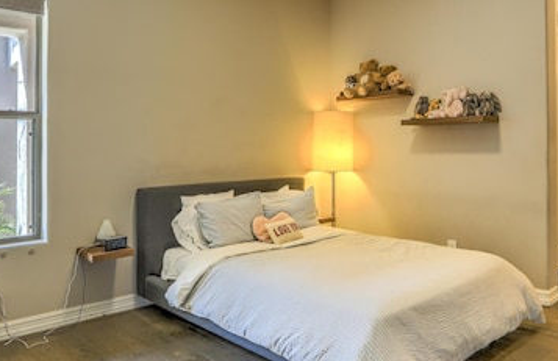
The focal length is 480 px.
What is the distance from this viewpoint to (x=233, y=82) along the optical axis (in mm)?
4299

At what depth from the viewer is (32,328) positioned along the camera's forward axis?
10.6 feet

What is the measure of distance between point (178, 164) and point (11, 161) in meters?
1.21

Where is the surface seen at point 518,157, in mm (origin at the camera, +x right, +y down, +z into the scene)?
(1886, -188, 3799)

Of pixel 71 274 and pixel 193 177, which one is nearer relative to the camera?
pixel 71 274

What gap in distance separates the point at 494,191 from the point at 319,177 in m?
1.79

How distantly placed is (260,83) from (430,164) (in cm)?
174

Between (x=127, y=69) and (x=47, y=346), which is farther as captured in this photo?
(x=127, y=69)

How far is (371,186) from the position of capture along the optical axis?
486 centimetres

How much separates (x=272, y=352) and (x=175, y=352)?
0.71 meters

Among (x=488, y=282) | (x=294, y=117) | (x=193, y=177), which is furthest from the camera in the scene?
(x=294, y=117)

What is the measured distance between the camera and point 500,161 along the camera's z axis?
3905mm

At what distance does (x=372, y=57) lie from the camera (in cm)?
478

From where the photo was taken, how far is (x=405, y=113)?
4548 millimetres

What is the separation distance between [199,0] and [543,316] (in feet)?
11.5

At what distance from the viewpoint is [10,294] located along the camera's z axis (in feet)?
10.3

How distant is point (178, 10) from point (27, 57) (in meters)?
1.23

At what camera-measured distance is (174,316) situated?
11.8 ft

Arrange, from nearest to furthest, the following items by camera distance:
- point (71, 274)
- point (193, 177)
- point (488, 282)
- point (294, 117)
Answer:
point (488, 282)
point (71, 274)
point (193, 177)
point (294, 117)

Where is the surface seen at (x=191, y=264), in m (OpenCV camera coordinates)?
(-0.58, 0.56, 3.22)

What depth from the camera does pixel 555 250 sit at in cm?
380

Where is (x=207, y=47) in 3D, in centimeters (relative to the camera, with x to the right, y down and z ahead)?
(-61, -114, 409)

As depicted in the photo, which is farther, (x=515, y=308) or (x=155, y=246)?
(x=155, y=246)
